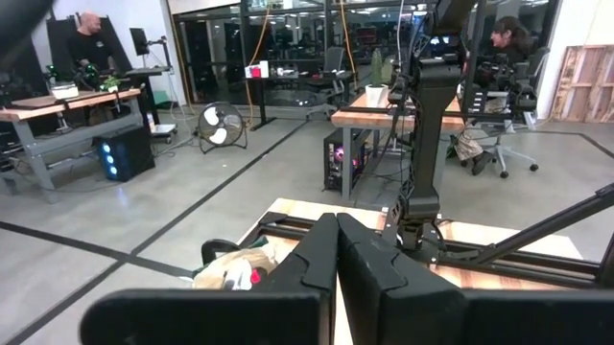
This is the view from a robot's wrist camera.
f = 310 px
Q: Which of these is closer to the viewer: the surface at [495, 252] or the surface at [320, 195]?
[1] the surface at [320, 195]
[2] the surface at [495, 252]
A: [2]
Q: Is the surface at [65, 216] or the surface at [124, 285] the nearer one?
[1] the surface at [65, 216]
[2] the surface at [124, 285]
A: [2]
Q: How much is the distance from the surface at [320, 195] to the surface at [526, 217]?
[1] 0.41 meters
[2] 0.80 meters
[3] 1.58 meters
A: [3]
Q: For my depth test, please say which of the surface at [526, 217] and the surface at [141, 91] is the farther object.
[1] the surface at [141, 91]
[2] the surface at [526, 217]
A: [1]
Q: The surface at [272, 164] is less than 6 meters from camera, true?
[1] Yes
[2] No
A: [1]
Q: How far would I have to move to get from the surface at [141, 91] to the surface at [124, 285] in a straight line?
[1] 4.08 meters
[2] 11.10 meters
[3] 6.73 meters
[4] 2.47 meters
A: [4]
